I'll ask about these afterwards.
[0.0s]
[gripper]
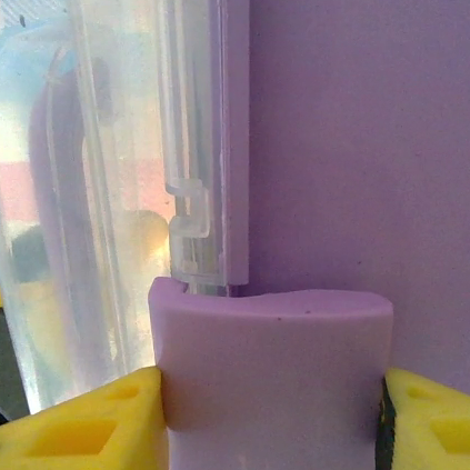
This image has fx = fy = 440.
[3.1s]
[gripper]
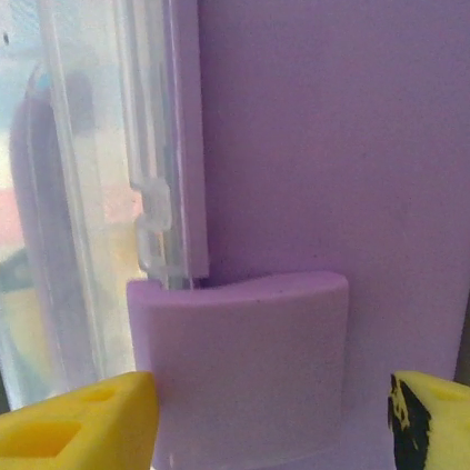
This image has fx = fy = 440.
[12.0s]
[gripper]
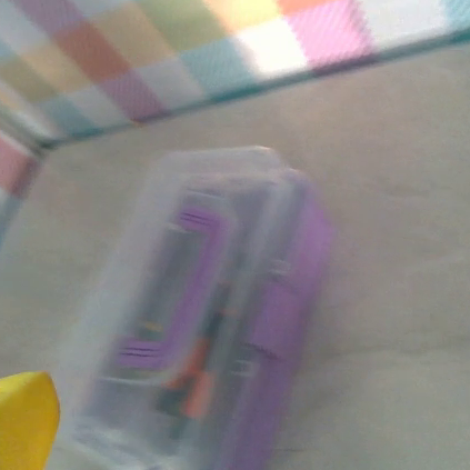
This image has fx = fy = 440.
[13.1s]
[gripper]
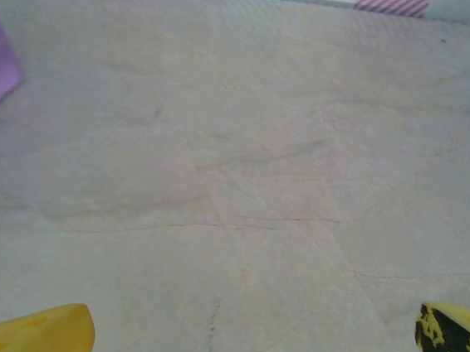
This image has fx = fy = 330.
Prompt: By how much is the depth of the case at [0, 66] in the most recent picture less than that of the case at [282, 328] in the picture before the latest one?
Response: 0.116 m

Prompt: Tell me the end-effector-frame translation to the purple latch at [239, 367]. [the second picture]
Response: Left by 0.007 m; up by 0.007 m; forward by 0.000 m

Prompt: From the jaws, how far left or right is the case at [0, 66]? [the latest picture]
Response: Left by 0.181 m

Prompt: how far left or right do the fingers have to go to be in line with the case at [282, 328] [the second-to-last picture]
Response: Right by 0.012 m

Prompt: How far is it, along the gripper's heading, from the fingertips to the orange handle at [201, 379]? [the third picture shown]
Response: 0.158 m

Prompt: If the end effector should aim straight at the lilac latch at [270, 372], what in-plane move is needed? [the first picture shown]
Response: Left by 0.000 m; up by 0.010 m

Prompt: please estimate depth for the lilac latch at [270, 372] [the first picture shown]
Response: 0.085 m

